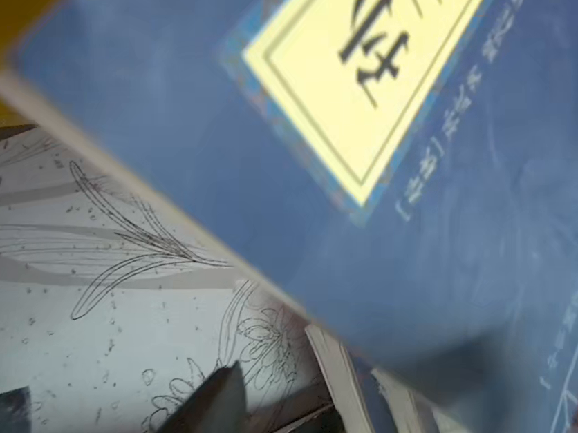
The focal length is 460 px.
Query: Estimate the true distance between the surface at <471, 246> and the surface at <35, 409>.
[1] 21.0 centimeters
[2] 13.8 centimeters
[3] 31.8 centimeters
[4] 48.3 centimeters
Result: [1] 21.0 centimeters
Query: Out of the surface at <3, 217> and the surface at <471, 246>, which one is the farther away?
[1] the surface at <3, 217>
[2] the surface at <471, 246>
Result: [1] the surface at <3, 217>
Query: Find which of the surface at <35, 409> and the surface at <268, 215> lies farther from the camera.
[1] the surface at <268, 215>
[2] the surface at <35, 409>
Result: [2] the surface at <35, 409>
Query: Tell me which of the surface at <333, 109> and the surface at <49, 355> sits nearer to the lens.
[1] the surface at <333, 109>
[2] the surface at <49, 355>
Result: [1] the surface at <333, 109>
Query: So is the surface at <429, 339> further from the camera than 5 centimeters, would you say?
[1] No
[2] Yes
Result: [2] Yes
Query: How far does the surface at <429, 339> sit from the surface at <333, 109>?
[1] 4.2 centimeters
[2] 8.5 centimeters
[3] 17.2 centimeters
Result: [1] 4.2 centimeters
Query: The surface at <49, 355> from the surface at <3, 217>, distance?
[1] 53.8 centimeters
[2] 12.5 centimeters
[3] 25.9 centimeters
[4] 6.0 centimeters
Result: [4] 6.0 centimeters
